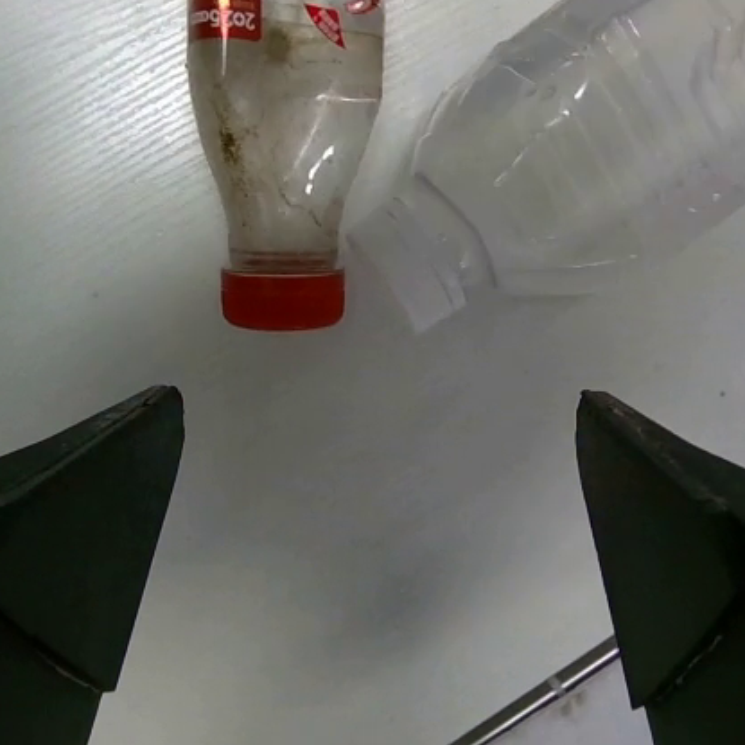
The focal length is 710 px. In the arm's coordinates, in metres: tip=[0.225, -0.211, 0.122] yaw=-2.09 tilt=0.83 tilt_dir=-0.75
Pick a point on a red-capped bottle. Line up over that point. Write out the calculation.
Red-capped bottle: pixel (291, 88)
Going straight down, the gripper lands at: (316, 346)
Gap right in the image ~ -0.011 m
Gap up in the image ~ 0.082 m
Image right, in the arm's axes = (cos(yaw), sin(yaw)) = (cos(-2.09), sin(-2.09)) = (-0.496, -0.868)
Image up, in the arm's axes = (-sin(yaw), cos(yaw)) = (0.868, -0.496)
Move = gap right * image right + gap up * image up = -0.011 * (-0.496, -0.868) + 0.082 * (0.868, -0.496) = (0.077, -0.031) m
Target = tip + move = (0.225, -0.211) + (0.077, -0.031) = (0.302, -0.242) m
Distance to move = sqrt(0.077**2 + (-0.031)**2) = 0.083 m
Already lined up (within 0.02 m)? 0.083 >= 0.02, so no
